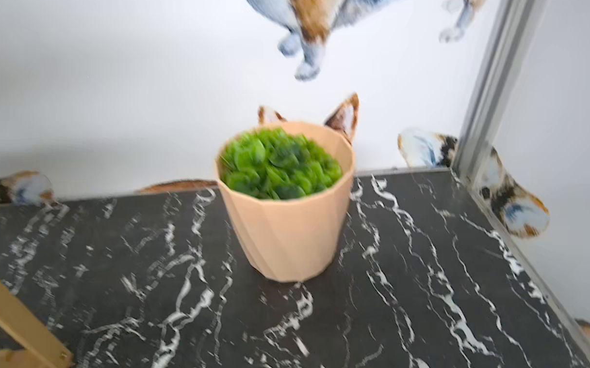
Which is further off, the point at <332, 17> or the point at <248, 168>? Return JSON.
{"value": "point at <332, 17>"}
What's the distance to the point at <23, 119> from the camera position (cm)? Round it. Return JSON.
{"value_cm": 46}
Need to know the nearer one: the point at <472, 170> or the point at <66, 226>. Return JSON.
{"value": "point at <66, 226>"}
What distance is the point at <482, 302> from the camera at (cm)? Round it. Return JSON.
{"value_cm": 33}
